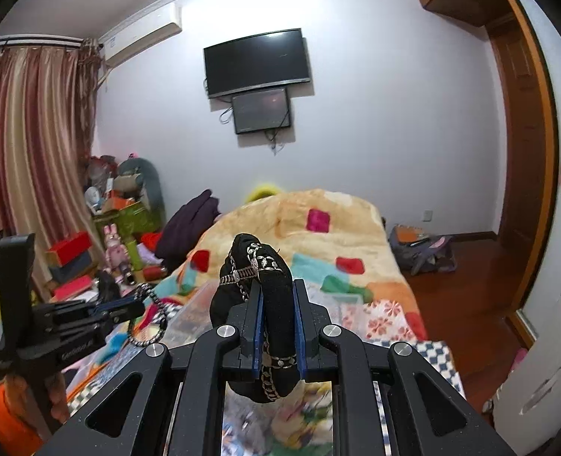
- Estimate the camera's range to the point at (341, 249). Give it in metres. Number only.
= 0.73
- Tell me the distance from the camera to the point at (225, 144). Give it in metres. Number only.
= 1.60
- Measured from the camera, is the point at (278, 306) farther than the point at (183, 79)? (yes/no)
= no
